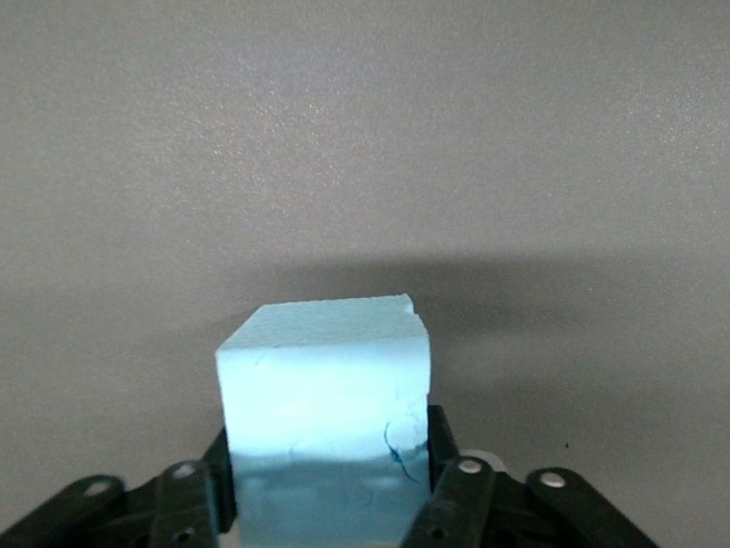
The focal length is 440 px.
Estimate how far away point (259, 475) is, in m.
0.118
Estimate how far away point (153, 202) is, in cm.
16.7
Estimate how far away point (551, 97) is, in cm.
16.3
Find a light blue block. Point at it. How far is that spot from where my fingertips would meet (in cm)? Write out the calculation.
Where the fingertips would meet: pixel (340, 446), depth ≈ 16.4 cm
Light blue block: pixel (325, 379), depth ≈ 11.4 cm
Ahead = object depth − fingertip depth = 11.4 − 16.4 = -5.0 cm
Right of the fingertips ≈ -0.1 cm
Down from the fingertips ≈ -3.6 cm
Total distance = √(ahead² + right² + down²) = √((-5.0)² + (-0.1)² + (-3.6)²) = 6.2 cm
